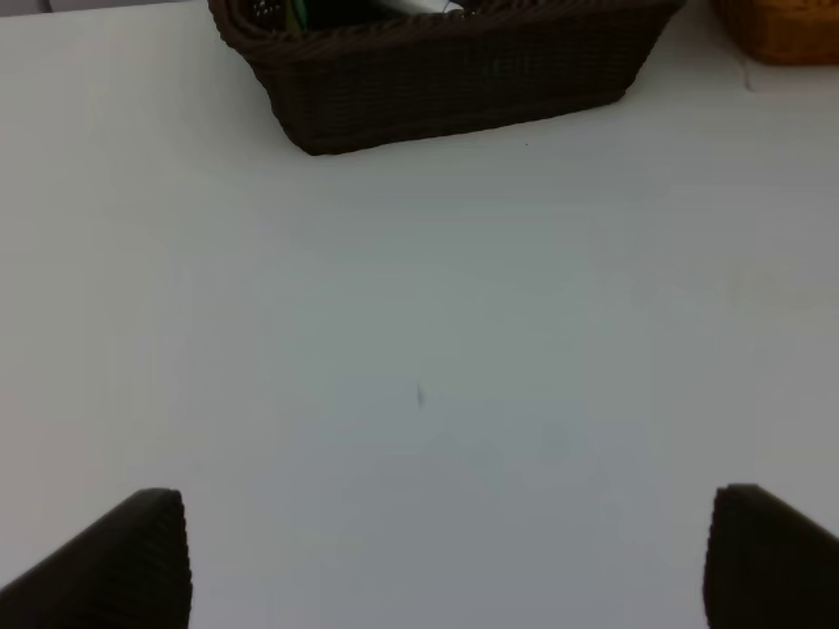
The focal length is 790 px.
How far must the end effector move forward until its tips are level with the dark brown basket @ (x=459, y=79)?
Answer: 409 mm
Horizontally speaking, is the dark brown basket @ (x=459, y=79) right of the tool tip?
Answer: yep
